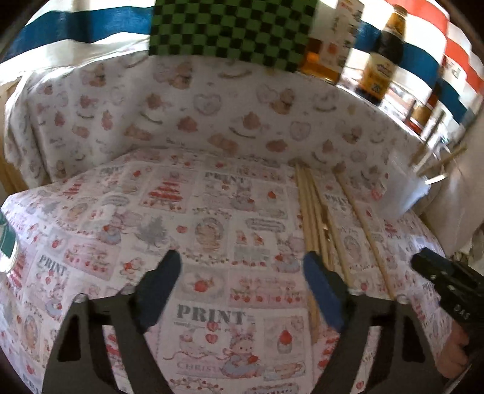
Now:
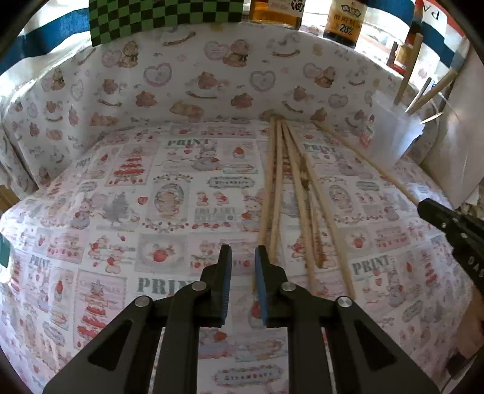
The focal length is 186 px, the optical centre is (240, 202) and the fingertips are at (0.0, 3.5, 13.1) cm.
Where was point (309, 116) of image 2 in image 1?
[331, 167]
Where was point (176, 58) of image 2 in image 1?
[228, 93]
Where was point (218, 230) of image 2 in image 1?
[255, 268]
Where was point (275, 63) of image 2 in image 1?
[313, 116]
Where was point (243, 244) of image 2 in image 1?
[275, 282]
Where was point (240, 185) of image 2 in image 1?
[273, 228]
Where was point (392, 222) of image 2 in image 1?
[392, 270]
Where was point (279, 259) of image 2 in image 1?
[304, 297]
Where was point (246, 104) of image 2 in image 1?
[280, 149]
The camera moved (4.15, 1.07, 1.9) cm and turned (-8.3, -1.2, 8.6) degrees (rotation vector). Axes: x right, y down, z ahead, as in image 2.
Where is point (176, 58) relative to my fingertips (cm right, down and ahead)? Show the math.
Same point in image 1: (228, 93)
Lens distortion: too large to triangulate
Estimated depth ~ 15.9 cm
Right of the camera ~ -7.5 cm
Down from the camera ~ -16.7 cm
Offset = (right, down, depth) - fingertips = (-7.5, -16.7, 15.9) - (0.0, 3.5, 13.1) = (-7.5, -20.2, 2.8) cm
If I closed now, would that point be between the fingertips? no
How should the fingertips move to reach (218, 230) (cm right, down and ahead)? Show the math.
Same point in image 1: (255, 268)
Lens distortion: small
Corrected for the turn = (255, 268) rotated by (8.3, 1.2, -8.6) degrees = (266, 236)
Disparity in x = 266 - 218 = 48 px
Pixels from centre = 266 - 240 = 26 px
Depth = (focal length * move right - pixels from centre * move ahead) / disparity = (186 * 4.15 - 26 * 1.9) / 48 = (771.9 - 49.4) / 48 = 722.5 / 48 = 15.1 cm
Right of the camera = (x - centre x) * depth / focal length = (218 - 240) * 15.1 / 186 = -1.8 cm
Down from the camera = (y - centre y) * depth / focal length = (230 - 202) * 15.1 / 186 = 2.3 cm
Offset = (right, down, depth) - fingertips = (-1.8, 2.3, 15.1) - (0.0, 3.5, 13.1) = (-1.8, -1.2, 2.0) cm
If I closed now, would that point be between the fingertips? no
